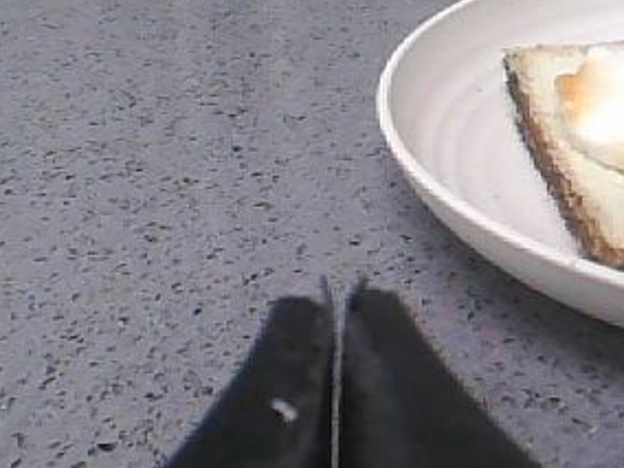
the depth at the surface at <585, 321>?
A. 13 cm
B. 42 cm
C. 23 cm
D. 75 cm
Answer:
C
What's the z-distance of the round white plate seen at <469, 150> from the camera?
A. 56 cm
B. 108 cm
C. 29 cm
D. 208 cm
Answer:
C
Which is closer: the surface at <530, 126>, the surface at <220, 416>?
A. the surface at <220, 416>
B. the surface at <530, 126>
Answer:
A
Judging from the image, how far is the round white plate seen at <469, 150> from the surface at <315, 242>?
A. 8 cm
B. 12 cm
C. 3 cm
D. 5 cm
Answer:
D
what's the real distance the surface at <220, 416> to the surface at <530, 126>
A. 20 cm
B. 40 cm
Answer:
A
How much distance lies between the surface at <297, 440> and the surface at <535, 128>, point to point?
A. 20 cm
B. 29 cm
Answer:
A
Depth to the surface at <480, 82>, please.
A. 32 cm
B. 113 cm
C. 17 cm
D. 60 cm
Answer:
A
